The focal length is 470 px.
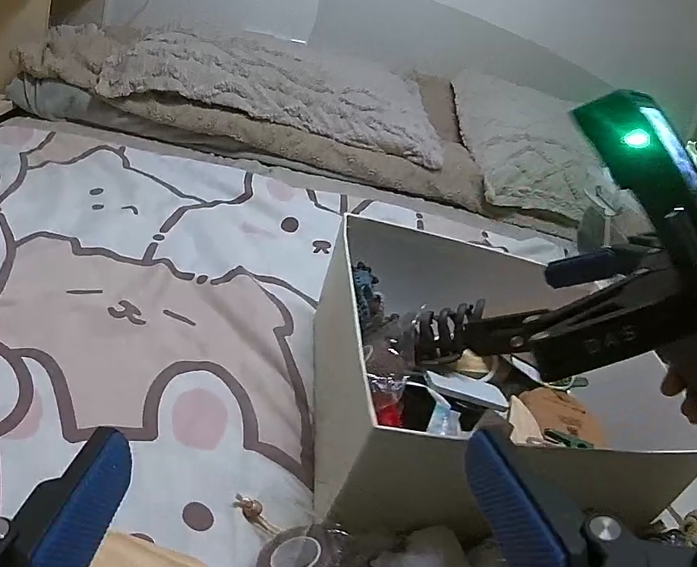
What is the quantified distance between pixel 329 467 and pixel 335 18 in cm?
116.4

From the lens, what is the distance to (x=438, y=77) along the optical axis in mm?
1193

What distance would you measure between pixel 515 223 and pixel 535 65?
2.018ft

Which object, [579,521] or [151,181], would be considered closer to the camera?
[579,521]

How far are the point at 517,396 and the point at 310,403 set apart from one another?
0.21 meters

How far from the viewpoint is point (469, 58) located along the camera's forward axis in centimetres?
118.4

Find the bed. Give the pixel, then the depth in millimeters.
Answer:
[118,309], 384 millimeters

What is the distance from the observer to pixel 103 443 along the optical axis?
0.10 m

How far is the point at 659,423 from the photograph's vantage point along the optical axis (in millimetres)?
348

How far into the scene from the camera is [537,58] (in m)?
1.20

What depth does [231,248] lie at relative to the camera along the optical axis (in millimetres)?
536

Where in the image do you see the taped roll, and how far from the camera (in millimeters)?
(300, 560), 217 millimeters

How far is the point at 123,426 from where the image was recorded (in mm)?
291

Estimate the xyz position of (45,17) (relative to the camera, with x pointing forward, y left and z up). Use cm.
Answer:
(69.1, 59.5, 56.2)

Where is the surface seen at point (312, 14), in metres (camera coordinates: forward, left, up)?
(1.097, 0.077, 0.717)

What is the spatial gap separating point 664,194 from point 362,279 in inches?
10.33

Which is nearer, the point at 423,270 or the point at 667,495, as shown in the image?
the point at 667,495

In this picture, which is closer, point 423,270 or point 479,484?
point 479,484

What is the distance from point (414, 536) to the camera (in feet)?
0.80
